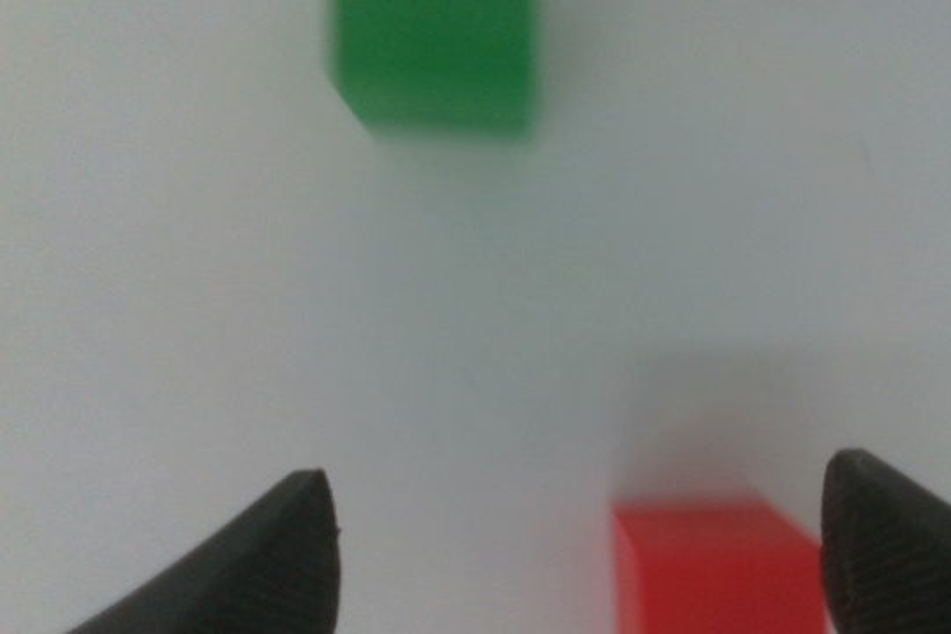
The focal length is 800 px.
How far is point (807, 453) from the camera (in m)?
0.240
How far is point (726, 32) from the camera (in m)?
0.238
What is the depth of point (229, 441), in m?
0.226
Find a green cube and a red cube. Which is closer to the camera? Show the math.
Green cube: at (437, 66), depth ≈ 19.8 cm
Red cube: at (719, 567), depth ≈ 17.2 cm
Comparison: 17.2 < 19.8
Closer to the camera: red cube
